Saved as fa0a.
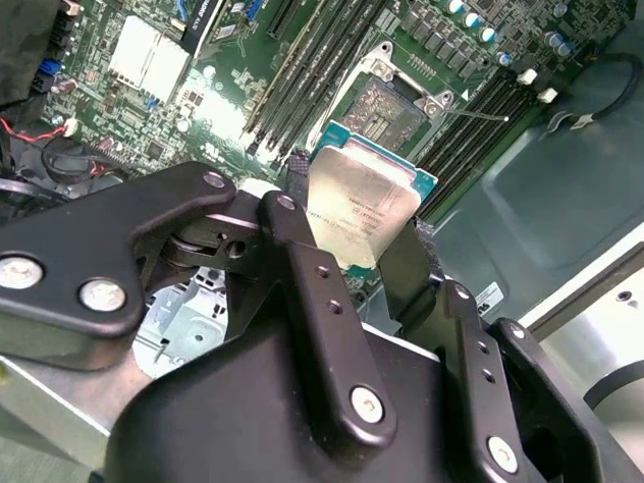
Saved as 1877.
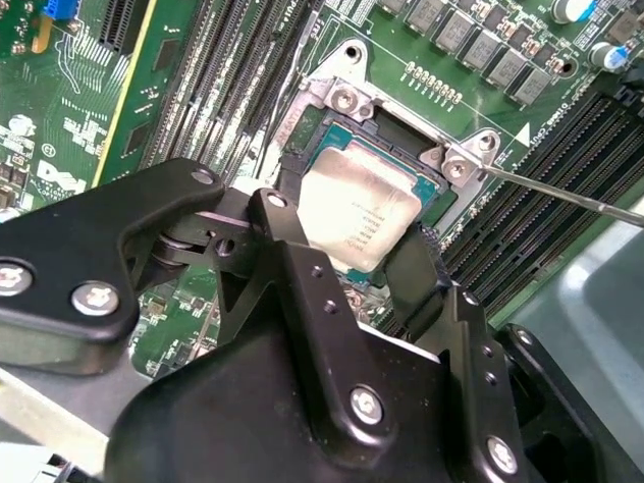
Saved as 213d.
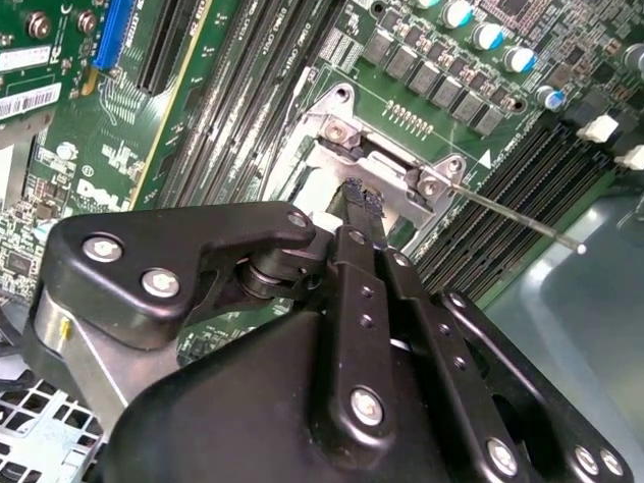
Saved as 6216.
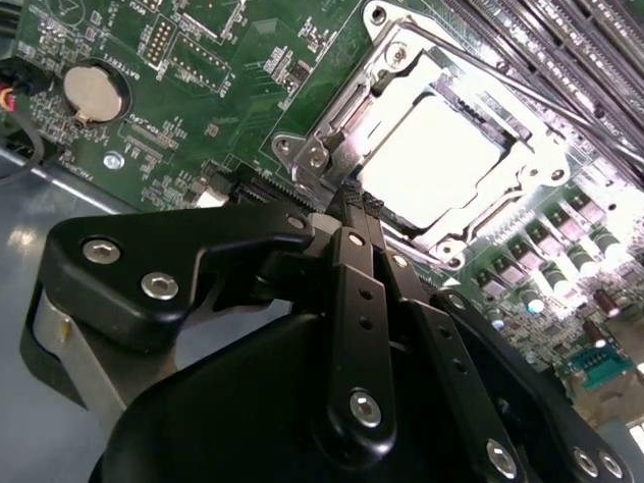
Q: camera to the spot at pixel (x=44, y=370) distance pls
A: Somewhere near 7.9cm.
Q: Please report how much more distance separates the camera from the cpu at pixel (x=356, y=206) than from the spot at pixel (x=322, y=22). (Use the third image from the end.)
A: 2.3cm more distance.
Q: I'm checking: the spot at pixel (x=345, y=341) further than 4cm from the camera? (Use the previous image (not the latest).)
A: Yes
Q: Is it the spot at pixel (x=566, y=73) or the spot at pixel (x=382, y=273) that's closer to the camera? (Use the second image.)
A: The spot at pixel (x=566, y=73) is the nearer one.
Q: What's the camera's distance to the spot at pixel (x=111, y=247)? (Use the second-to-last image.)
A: Around 7.0cm.
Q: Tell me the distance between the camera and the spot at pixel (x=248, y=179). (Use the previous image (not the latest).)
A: Its depth is about 17.8cm.
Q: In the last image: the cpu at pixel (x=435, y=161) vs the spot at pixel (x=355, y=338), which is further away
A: Farther: the cpu at pixel (x=435, y=161)
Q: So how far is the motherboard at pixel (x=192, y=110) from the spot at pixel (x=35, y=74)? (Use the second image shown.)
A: It comes to 5.7cm.
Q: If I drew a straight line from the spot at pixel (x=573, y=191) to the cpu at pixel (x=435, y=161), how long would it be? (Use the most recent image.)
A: Close to 6.3cm.
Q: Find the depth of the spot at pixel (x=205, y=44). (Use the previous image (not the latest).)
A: About 13.1cm.
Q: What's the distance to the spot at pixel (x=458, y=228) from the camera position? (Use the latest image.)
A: It's 16.9cm away.
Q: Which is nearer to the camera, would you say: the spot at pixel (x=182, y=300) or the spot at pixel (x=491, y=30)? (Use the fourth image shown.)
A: The spot at pixel (x=182, y=300) is closer.
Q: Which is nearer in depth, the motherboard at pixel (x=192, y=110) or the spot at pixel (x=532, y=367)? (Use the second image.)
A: Should be the spot at pixel (x=532, y=367).
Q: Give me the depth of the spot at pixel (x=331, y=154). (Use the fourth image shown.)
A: That's 15.2cm.
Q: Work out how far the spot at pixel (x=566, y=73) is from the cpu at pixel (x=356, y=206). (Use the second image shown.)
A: Around 8.1cm, point to point.
